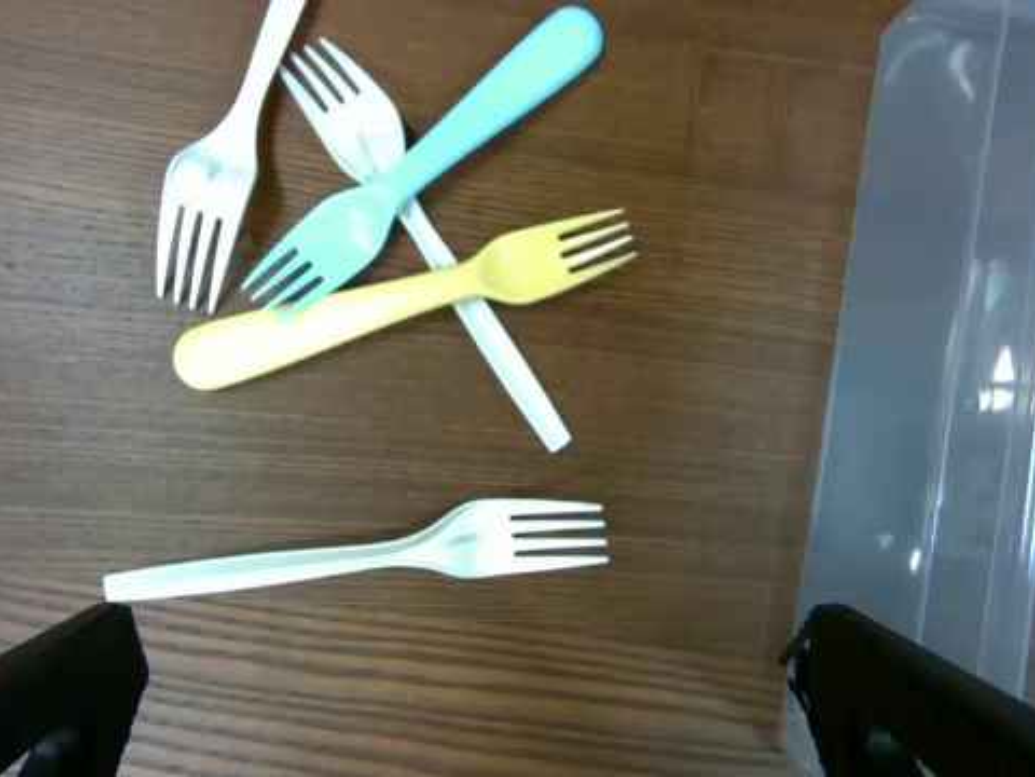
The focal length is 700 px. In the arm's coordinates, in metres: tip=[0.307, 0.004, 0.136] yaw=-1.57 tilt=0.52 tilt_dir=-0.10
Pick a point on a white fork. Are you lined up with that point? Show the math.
White fork: pixel (473, 547)
Where the gripper would land: (447, 514)
Error right in the picture: about 0.009 m
Error up in the picture: about -0.011 m
Picture right, in the arm's axes = (cos(yaw), sin(yaw)) = (cos(-1.57), sin(-1.57)) = (0.001, -1.000)
Picture up, in the arm's axes = (-sin(yaw), cos(yaw)) = (1.000, 0.001)
Move = error right * picture right + error up * picture up = 0.009 * (0.001, -1.000) + (-0.011) * (1.000, 0.001) = (-0.011, -0.009) m
Goal = tip + move = (0.307, 0.004) + (-0.011, -0.009) = (0.296, -0.005) m
Length of the move = sqrt((-0.011)^2 + (-0.009)^2) = 0.014 m
Lined up (within 0.02 m)? 0.014 < 0.02, so yes
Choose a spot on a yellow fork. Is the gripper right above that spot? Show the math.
Yellow fork: pixel (527, 268)
Where the gripper would land: (447, 514)
Error right in the picture: about 0.026 m
Error up in the picture: about 0.085 m
Picture right, in the arm's axes = (cos(yaw), sin(yaw)) = (cos(-1.57), sin(-1.57)) = (0.001, -1.000)
Picture up, in the arm's axes = (-sin(yaw), cos(yaw)) = (1.000, 0.001)
Move = error right * picture right + error up * picture up = 0.026 * (0.001, -1.000) + 0.085 * (1.000, 0.001) = (0.085, -0.026) m
Goal = tip + move = (0.307, 0.004) + (0.085, -0.026) = (0.392, -0.022) m
Length of the move = sqrt(0.085^2 + (-0.026)^2) = 0.089 m
Lined up (within 0.02 m)? 0.089 >= 0.02, so no
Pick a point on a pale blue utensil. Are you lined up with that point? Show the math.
Pale blue utensil: pixel (330, 247)
Where the gripper would land: (447, 514)
Error right in the picture: about -0.040 m
Error up in the picture: about 0.088 m
Picture right, in the arm's axes = (cos(yaw), sin(yaw)) = (cos(-1.57), sin(-1.57)) = (0.001, -1.000)
Picture up, in the arm's axes = (-sin(yaw), cos(yaw)) = (1.000, 0.001)
Move = error right * picture right + error up * picture up = -0.040 * (0.001, -1.000) + 0.088 * (1.000, 0.001) = (0.088, 0.040) m
Goal = tip + move = (0.307, 0.004) + (0.088, 0.040) = (0.395, 0.044) m
Length of the move = sqrt(0.088^2 + 0.040^2) = 0.097 m
Lined up (within 0.02 m)? 0.097 >= 0.02, so no
